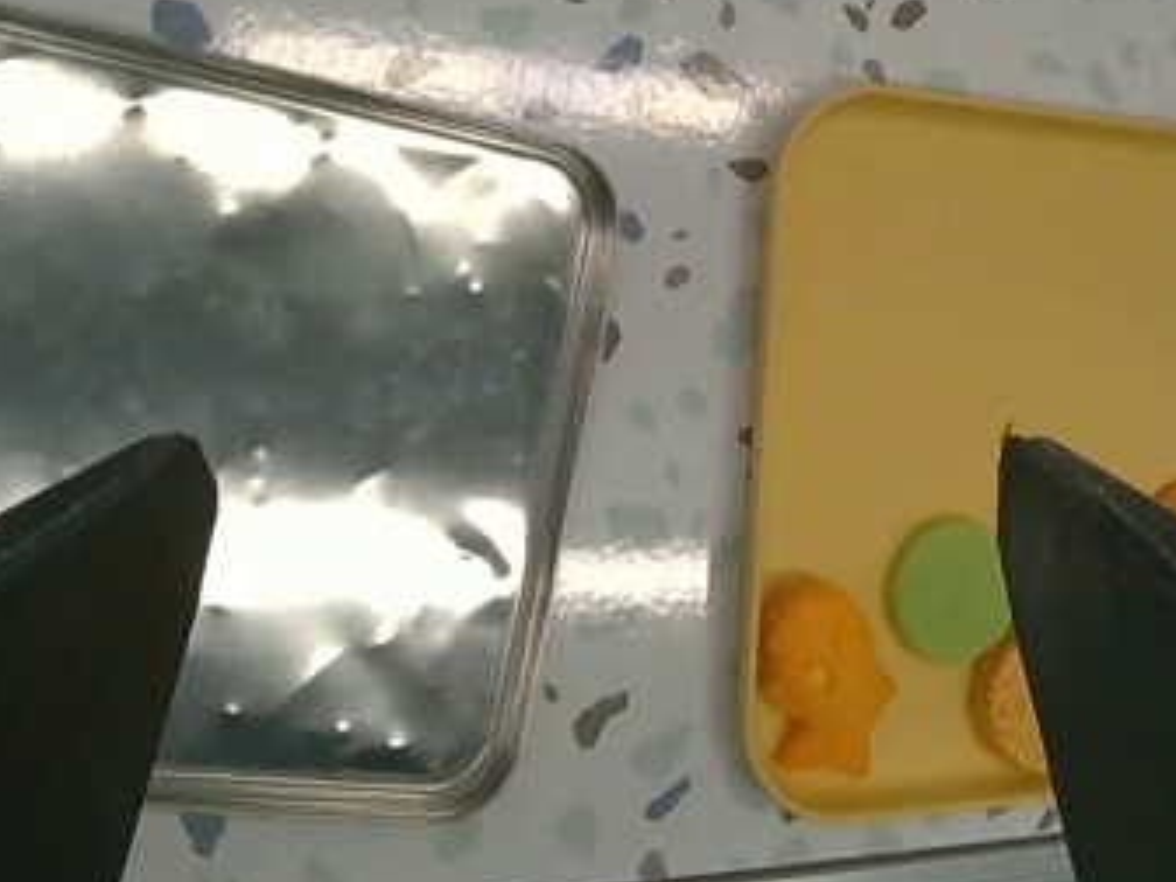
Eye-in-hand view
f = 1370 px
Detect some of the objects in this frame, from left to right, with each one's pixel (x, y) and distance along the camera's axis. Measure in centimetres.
- orange cookie: [817, 663]; 39.4 cm
- green round cookie: [946, 600]; 42.1 cm

